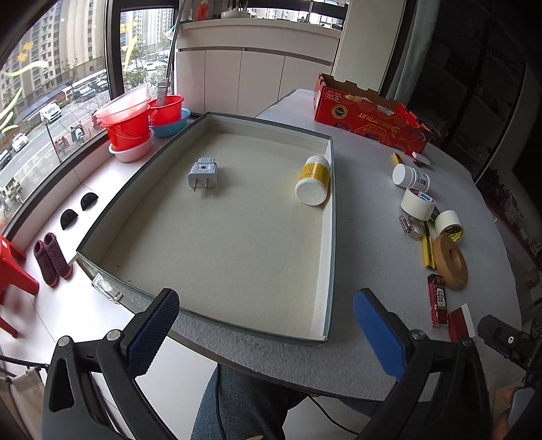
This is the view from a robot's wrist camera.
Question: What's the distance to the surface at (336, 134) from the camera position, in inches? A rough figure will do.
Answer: It's roughly 15 in from the lens.

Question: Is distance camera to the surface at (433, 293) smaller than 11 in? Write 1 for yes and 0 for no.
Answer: 1

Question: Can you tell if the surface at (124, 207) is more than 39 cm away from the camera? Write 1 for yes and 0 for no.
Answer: 0

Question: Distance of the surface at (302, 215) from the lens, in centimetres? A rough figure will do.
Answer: It's roughly 22 cm from the lens.

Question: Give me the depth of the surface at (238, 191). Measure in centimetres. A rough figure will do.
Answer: Roughly 23 cm.

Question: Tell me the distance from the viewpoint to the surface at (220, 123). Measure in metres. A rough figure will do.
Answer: I'd estimate 0.30 m.

